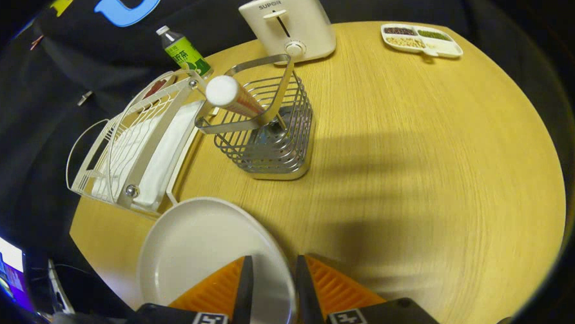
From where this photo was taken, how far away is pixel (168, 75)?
55.5cm
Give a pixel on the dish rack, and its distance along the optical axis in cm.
(133, 150), 39.6cm
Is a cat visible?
No
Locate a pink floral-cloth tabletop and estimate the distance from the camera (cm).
I don't see a pink floral-cloth tabletop.
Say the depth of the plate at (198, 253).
18.7cm
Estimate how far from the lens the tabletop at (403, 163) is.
18.0cm
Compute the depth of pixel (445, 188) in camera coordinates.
14.8cm
